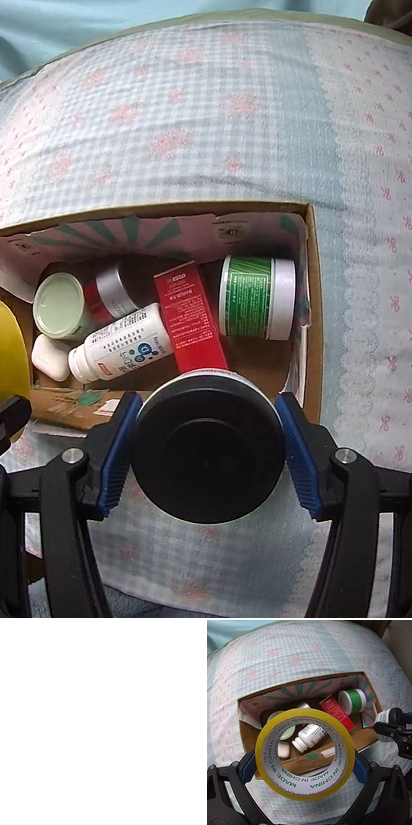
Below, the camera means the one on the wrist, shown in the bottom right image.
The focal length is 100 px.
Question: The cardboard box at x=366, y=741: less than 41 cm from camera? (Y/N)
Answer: Y

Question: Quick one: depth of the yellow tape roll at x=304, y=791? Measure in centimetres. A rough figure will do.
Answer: 8 cm

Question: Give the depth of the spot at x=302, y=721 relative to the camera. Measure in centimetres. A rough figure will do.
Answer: 9 cm

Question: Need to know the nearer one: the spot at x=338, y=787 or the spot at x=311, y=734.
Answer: the spot at x=338, y=787

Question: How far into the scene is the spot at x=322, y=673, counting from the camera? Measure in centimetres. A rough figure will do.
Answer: 29 cm

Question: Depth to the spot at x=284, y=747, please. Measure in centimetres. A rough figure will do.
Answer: 24 cm

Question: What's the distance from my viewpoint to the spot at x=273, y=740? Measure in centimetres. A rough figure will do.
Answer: 10 cm

